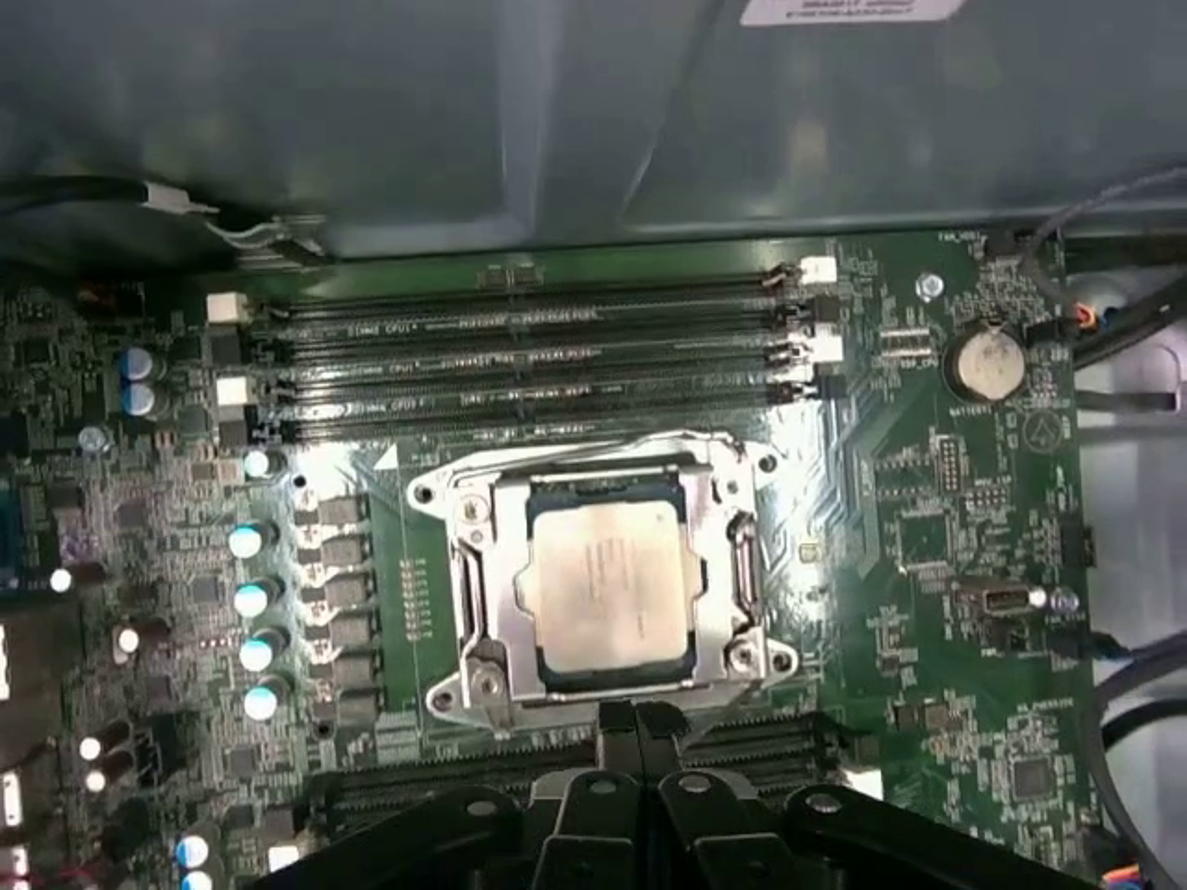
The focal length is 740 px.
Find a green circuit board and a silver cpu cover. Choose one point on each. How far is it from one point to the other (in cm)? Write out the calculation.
Green circuit board: at (913, 490), depth ≈ 21.0 cm
Silver cpu cover: at (603, 557), depth ≈ 19.3 cm
Offset in the image plane ≈ 9.1 cm
Depth offset = 21.0 - 19.3 = 1.7 cm
Total distance = √(offset in the image plane² + depth offset²) = √(9.1² + 1.7²) = 9.3 cm
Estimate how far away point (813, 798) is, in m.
0.108
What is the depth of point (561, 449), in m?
0.198
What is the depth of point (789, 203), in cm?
18.3
